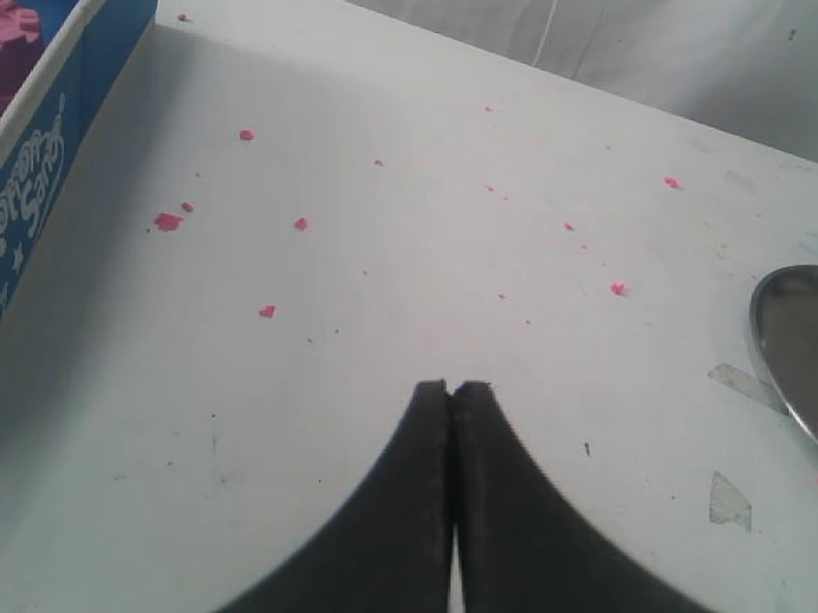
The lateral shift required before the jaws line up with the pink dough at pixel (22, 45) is 23.9 centimeters to the left.
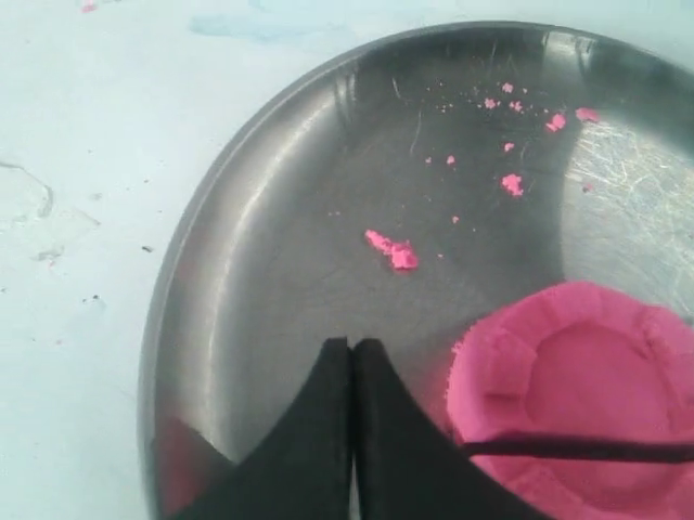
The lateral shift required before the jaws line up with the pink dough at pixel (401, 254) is 1.7 centimeters to the right.
